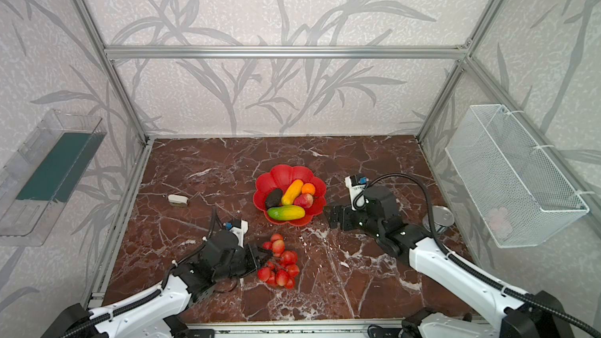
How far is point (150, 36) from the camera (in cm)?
93.8
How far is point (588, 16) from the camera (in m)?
0.629
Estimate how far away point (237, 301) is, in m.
0.828
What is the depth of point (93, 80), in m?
0.944
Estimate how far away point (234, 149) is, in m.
1.201
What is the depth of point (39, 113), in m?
0.726
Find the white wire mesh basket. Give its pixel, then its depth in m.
(513, 200), 0.792 m
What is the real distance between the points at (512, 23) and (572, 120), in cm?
33.5
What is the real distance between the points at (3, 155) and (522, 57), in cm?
129.5
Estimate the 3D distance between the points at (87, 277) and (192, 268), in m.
0.493
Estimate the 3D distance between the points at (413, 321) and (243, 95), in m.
0.883
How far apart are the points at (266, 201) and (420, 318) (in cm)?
52.7
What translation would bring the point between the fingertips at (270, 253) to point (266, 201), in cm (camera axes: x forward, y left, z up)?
16.7, 1.4, 12.3
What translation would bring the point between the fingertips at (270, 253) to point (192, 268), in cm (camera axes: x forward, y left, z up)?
-17.3, 17.3, 2.1
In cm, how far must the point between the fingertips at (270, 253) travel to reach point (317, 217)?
25.1
